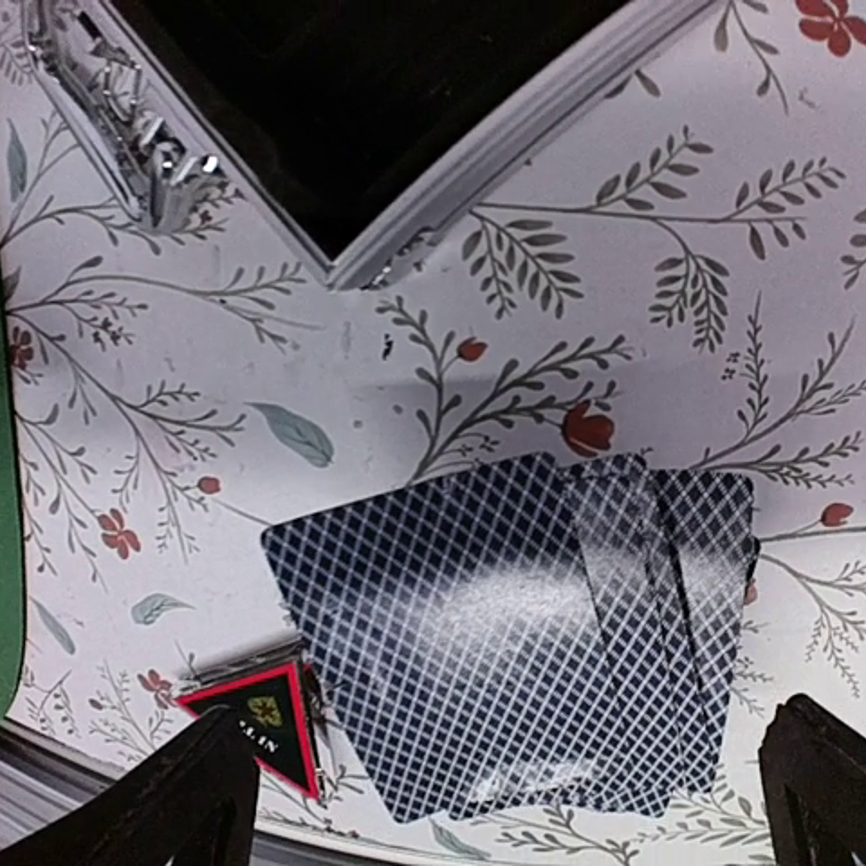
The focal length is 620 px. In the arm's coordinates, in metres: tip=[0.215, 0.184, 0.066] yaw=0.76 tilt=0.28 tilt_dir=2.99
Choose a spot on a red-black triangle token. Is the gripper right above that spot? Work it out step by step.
Red-black triangle token: pixel (267, 699)
Spot straight below the gripper: (532, 653)
Offset right in the picture ≈ -0.083 m
Offset up in the picture ≈ -0.042 m
Picture right, in the arm's axes = (cos(yaw), sin(yaw)) = (cos(0.76), sin(0.76)) = (0.725, 0.689)
Picture up, in the arm's axes = (-sin(yaw), cos(yaw)) = (-0.689, 0.725)
Move = offset right · picture right + offset up · picture up = -0.083 · (0.725, 0.689) + (-0.042) · (-0.689, 0.725) = (-0.031, -0.088) m
New position = tip + move = (0.215, 0.184) + (-0.031, -0.088) = (0.184, 0.096) m
Distance to move = √((-0.031)² + (-0.088)²) = 0.093 m
Lined up (within 0.02 m)? 0.093 ≥ 0.02, so no
